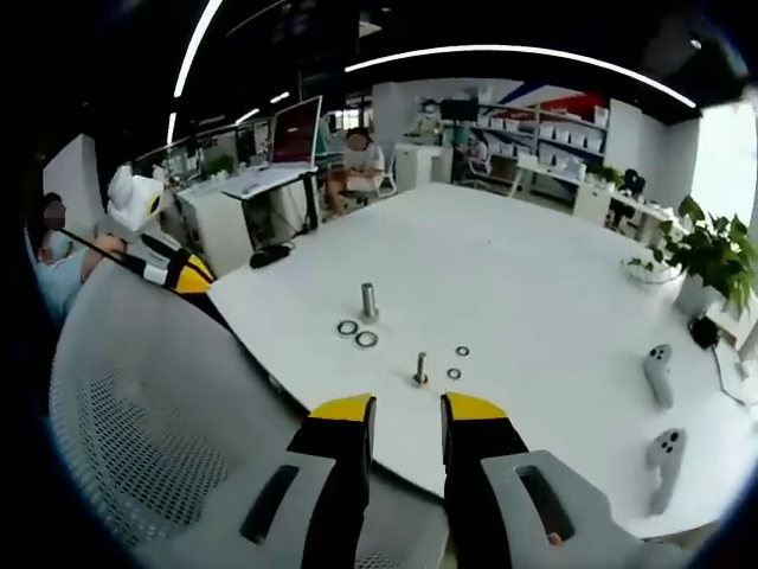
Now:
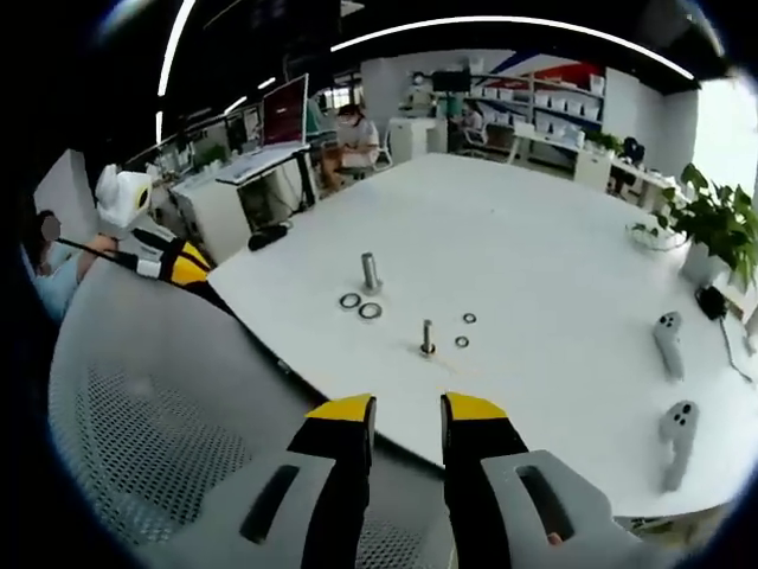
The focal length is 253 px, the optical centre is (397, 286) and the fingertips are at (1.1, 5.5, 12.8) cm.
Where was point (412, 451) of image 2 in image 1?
[405, 478]
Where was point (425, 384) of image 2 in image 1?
[417, 412]
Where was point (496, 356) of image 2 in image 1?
[488, 385]
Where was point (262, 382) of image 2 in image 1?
[255, 400]
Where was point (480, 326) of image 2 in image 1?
[473, 358]
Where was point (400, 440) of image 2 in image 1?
[393, 465]
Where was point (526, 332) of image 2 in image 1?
[517, 364]
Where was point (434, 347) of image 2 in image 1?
[426, 378]
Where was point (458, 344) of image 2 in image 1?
[450, 375]
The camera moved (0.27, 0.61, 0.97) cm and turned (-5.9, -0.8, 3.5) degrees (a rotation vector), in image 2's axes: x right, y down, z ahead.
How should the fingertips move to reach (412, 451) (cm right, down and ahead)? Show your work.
Match in image 1: (405, 478)
Lens distortion: too large to triangulate
Depth: about 21.7 cm
Right of the camera: about 1.5 cm
Down from the camera: about 16.8 cm
Offset = (right, down, depth) - fingertips = (1.5, 16.8, 21.7) - (1.1, 5.5, 12.8) = (0.4, 11.3, 8.9) cm
Between the fingers? no
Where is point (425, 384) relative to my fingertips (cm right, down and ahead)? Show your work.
Match in image 1: (417, 412)
Lens distortion: small
Corrected for the turn = (417, 412) rotated by (5.9, 0.8, -3.5) degrees = (426, 380)
Parallax in y = 380 - 384 = -4 px, too small to triangulate
Depth: about 27.7 cm
Right of the camera: about 3.3 cm
Down from the camera: about 11.4 cm
Offset = (right, down, depth) - fingertips = (3.3, 11.4, 27.7) - (1.1, 5.5, 12.8) = (2.2, 5.9, 14.9) cm
Between the fingers? no
